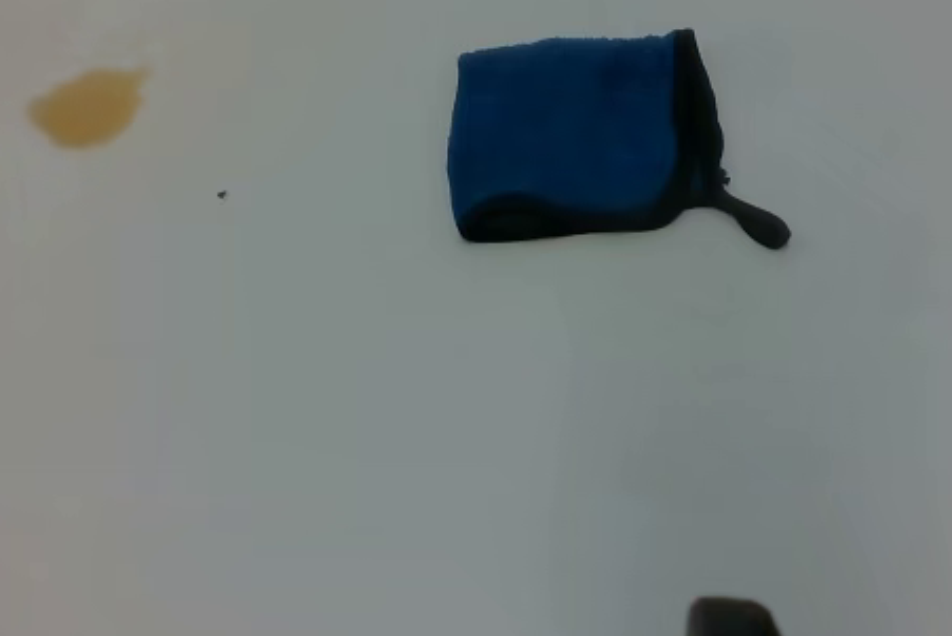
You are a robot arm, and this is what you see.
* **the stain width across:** 50 mm
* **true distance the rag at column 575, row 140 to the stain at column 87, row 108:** 242 mm
